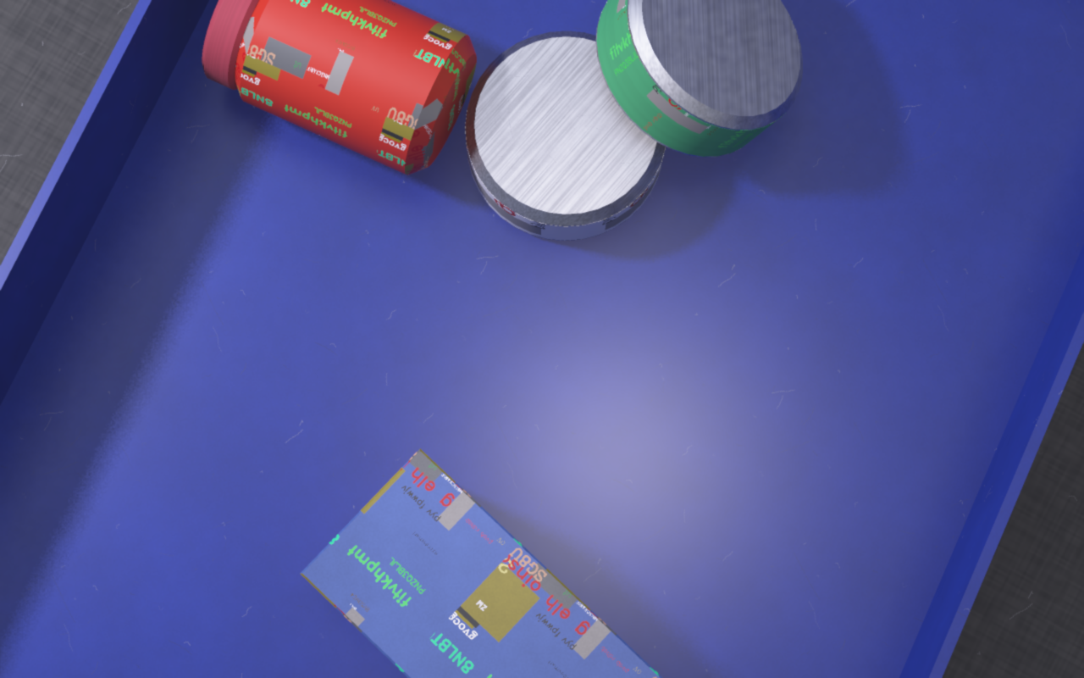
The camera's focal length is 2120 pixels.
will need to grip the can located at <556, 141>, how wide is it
approximately 6.8 centimeters
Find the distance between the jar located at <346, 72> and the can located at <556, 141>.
approximately 9.2 centimeters
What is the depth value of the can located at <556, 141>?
approximately 88.8 centimeters
